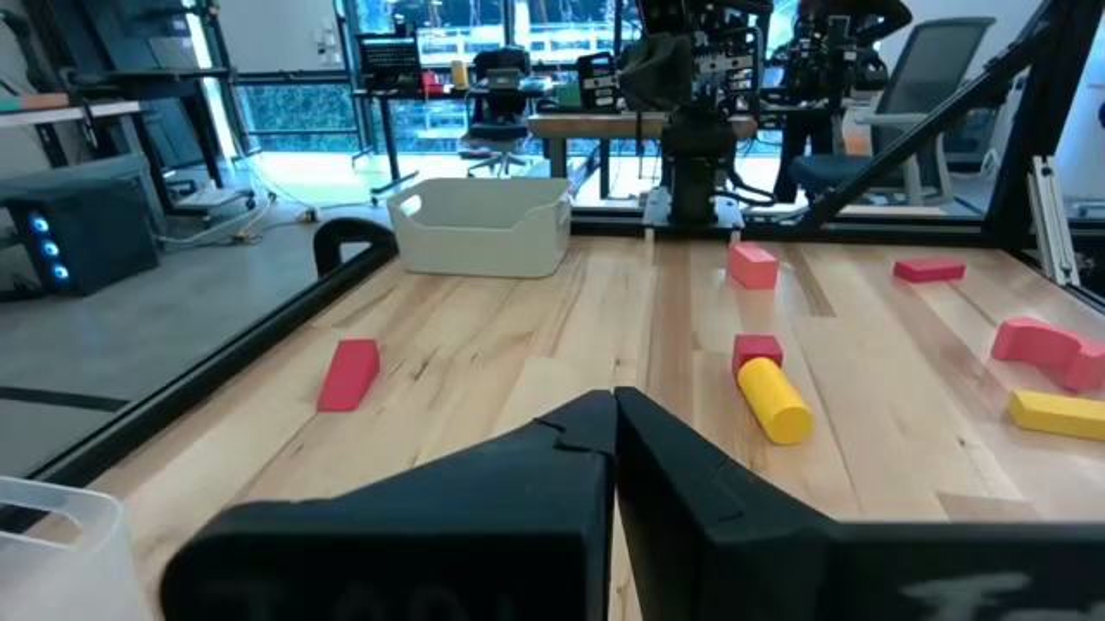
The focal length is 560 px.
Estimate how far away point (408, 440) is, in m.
0.367
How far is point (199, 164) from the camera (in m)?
4.421
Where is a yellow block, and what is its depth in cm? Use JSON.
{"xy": [777, 404], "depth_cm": 35.2}
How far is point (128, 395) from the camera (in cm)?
198.7
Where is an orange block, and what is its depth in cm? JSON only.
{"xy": [753, 266], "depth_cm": 57.2}
